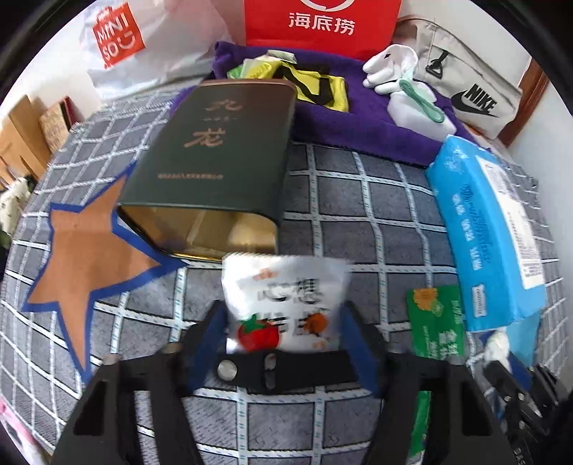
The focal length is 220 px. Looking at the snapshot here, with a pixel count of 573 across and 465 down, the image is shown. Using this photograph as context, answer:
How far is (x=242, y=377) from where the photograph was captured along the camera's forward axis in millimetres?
101

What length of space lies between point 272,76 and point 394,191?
0.16m

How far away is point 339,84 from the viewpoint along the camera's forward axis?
17.2 centimetres

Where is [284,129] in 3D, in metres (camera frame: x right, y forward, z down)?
(0.001, 0.100, -0.061)

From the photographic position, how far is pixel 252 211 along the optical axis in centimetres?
7.7

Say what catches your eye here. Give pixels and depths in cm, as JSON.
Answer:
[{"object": "black snap-fastened strap", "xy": [286, 366], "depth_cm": 10.6}]

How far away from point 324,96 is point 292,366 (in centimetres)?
22.1

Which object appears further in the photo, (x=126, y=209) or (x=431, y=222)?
(x=431, y=222)

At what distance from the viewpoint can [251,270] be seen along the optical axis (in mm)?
106

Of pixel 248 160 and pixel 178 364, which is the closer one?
pixel 178 364

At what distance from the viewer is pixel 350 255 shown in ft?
0.45

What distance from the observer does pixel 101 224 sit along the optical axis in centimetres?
13.5

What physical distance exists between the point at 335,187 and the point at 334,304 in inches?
3.65

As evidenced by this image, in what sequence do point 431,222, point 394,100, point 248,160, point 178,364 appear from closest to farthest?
point 178,364
point 248,160
point 431,222
point 394,100

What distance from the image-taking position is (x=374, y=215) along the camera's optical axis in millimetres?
153

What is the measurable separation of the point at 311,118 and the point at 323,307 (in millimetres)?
140

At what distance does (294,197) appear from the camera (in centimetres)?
15.4

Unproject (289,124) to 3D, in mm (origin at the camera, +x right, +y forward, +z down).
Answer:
(3, 104, -66)
